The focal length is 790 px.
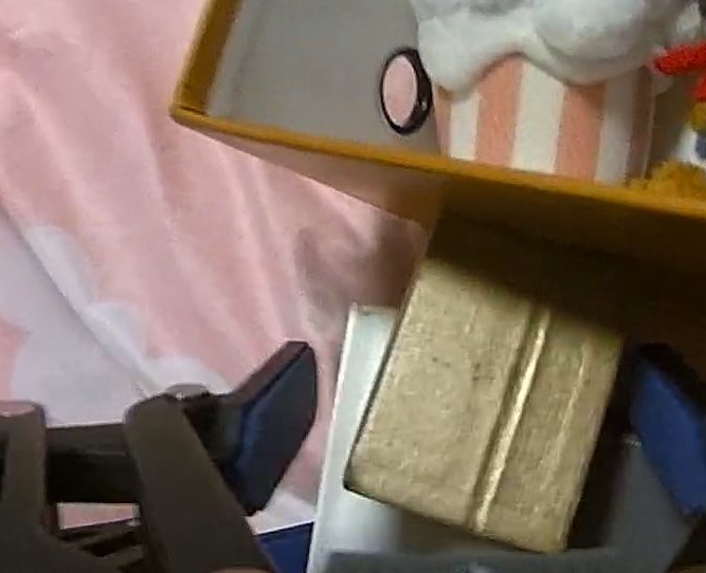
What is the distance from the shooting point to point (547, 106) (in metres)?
0.171

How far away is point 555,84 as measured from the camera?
16.9 cm

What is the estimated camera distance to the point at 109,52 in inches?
10.16

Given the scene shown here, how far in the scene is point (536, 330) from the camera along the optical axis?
0.477ft

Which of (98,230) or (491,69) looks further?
(98,230)

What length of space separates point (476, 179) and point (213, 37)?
0.229 feet

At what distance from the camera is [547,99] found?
171 mm

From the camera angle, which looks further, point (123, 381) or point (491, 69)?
point (123, 381)

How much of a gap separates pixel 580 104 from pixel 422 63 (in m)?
0.043

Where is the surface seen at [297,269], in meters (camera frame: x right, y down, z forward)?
(-0.015, -0.005, 0.221)

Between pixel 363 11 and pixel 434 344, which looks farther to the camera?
pixel 363 11

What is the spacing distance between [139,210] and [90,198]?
2.0 cm

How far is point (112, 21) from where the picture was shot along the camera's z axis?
263 millimetres

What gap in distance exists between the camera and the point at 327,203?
227 mm

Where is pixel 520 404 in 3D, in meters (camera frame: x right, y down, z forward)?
(0.030, 0.022, 0.143)

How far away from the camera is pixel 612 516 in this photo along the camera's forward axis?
15.9 cm

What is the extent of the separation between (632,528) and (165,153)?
0.176m
